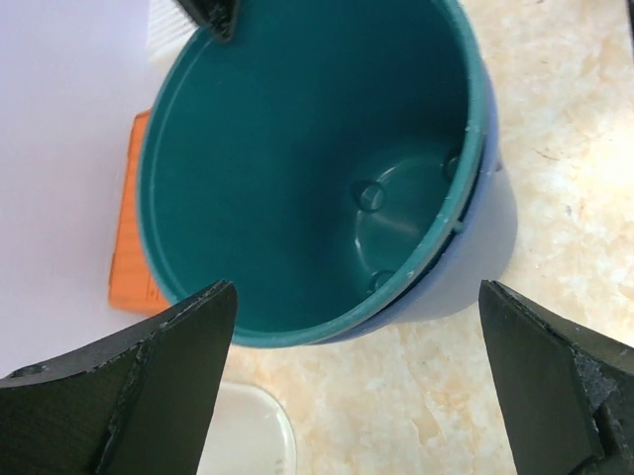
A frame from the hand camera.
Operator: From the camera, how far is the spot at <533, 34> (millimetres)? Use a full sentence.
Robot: The z-distance from the camera to the spot at <533, 34> is 486 millimetres.
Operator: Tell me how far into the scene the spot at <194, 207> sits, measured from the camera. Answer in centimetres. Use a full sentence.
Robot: The camera is separated from the spot at <194, 207> by 34.6 centimetres.
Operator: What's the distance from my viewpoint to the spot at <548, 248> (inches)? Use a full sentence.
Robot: The depth of the spot at <548, 248> is 17.1 inches.
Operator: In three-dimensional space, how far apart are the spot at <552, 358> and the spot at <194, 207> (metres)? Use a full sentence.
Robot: From the spot at <552, 358> to the spot at <194, 207> it is 0.300 metres.
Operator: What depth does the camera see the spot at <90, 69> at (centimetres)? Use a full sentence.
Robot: The distance between the lens and the spot at <90, 69> is 71.4 centimetres.
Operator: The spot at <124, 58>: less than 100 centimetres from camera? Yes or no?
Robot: Yes
